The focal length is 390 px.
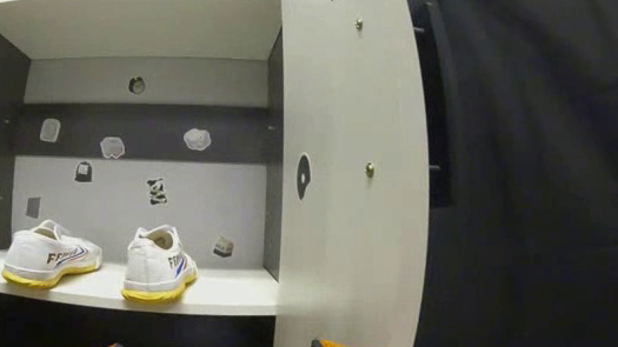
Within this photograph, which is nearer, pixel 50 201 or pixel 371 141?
pixel 371 141

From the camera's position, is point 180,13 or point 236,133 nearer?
point 180,13

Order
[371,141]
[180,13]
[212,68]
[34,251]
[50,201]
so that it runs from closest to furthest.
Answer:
[371,141]
[34,251]
[180,13]
[50,201]
[212,68]

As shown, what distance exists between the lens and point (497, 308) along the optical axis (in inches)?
30.55

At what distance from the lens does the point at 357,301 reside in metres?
0.207

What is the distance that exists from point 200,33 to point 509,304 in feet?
3.015

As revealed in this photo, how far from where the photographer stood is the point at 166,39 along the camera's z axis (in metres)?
0.589

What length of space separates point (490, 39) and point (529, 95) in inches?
9.27

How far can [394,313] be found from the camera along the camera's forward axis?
16.4 centimetres

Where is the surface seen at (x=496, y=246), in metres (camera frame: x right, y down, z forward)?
(0.473, 0.197, 0.833)

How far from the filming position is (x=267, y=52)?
687 mm

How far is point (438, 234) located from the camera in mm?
879

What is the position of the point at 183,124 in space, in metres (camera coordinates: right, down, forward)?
(-0.239, -0.109, 0.684)

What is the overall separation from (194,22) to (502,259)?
867mm

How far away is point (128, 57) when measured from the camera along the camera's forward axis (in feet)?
2.172

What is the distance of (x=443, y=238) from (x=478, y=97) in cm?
43.7

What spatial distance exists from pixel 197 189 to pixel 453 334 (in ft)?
2.520

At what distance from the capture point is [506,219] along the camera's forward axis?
822 mm

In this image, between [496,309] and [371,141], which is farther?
[496,309]

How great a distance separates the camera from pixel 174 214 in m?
0.661

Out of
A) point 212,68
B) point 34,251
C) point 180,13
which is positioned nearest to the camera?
point 34,251

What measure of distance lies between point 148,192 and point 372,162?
1.830 feet

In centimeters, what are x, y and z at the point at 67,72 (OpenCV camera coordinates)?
(-47.8, -24.0, 62.1)
